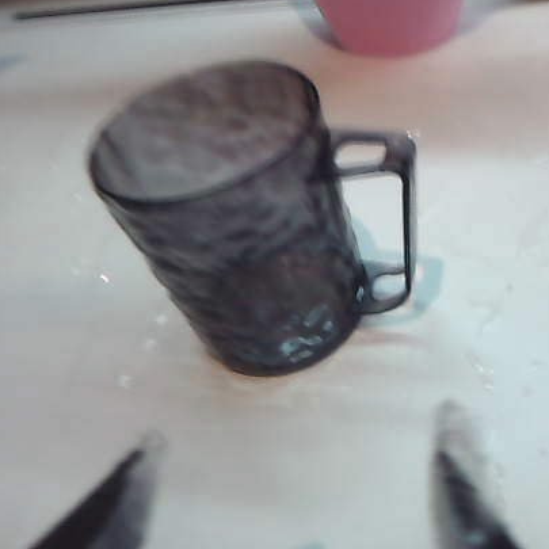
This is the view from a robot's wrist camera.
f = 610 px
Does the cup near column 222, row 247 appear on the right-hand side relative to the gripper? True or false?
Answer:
false
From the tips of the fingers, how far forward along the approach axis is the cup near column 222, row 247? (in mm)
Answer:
92 mm
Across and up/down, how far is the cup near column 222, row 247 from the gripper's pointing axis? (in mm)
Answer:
left: 31 mm, down: 22 mm
